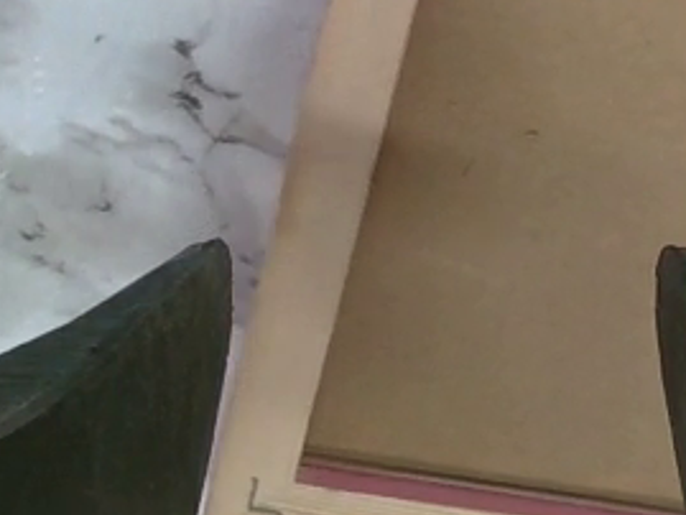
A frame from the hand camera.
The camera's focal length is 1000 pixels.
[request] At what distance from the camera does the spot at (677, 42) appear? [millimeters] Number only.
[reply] 187
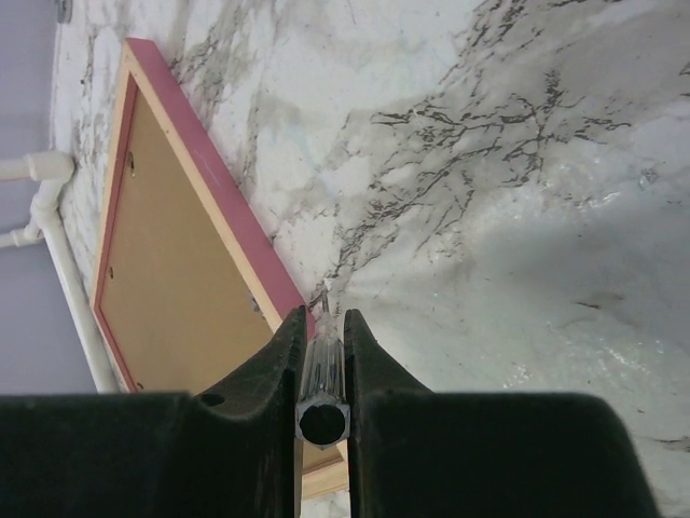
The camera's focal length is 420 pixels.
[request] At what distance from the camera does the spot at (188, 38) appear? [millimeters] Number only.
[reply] 277
